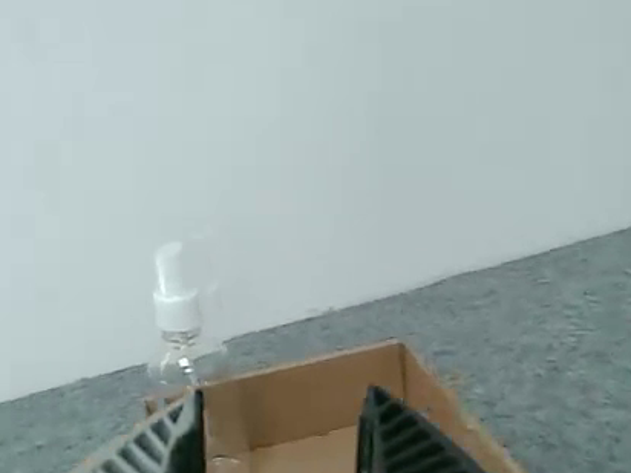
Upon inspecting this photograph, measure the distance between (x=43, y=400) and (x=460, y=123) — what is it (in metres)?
0.383

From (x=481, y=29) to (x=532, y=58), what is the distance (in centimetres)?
5.3

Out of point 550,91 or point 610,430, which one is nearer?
point 610,430

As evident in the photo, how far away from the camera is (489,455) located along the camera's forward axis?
0.323 meters

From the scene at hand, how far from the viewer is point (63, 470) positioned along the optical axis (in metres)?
0.411

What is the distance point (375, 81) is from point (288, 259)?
0.148 metres

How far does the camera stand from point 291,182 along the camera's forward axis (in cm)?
52.5

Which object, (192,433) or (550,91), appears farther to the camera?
(550,91)

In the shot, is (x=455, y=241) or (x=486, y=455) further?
(x=455, y=241)

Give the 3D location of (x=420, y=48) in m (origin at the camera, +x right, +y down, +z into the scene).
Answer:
(0.077, -0.138, 0.529)

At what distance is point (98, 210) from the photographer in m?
0.478

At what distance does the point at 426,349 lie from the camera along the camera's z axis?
49.9cm

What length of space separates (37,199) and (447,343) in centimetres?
30.5

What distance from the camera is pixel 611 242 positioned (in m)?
0.631

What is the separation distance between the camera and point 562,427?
15.86 inches

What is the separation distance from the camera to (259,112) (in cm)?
49.9

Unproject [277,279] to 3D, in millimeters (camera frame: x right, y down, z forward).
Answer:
(-30, 34, 546)
